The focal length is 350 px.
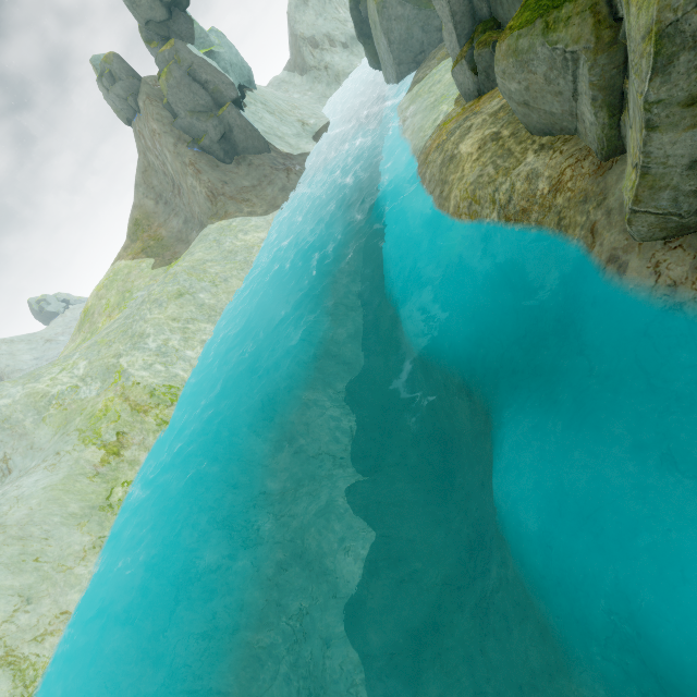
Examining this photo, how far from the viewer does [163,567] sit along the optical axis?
14.7m

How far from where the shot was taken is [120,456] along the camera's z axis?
61.5 ft

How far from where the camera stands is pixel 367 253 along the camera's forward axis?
88.4ft

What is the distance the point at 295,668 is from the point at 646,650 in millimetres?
11486

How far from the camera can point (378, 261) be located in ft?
85.7

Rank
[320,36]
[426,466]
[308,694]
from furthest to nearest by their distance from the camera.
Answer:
[320,36] → [426,466] → [308,694]

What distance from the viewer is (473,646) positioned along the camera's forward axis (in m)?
10.6

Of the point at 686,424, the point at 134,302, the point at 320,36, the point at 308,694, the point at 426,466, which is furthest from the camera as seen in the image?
the point at 320,36

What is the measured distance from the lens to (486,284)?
11359 millimetres

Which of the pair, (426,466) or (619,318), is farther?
(426,466)

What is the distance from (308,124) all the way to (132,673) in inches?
1829

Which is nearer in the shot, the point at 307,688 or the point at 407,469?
the point at 307,688

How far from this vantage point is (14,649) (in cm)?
1354

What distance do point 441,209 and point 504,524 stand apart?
10324 millimetres

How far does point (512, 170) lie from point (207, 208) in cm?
3104

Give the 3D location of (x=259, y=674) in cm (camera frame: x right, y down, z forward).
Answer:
(-329, 1208, 1291)

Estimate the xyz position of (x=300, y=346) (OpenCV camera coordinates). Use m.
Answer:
(-2.94, -0.10, 21.12)

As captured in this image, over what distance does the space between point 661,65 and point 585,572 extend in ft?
27.1

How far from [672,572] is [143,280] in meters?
38.4

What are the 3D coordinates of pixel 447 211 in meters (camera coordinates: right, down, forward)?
(3.49, -4.83, 12.33)

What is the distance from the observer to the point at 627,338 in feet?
22.2

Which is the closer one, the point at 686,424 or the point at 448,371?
the point at 686,424

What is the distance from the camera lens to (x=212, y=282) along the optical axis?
2595 cm
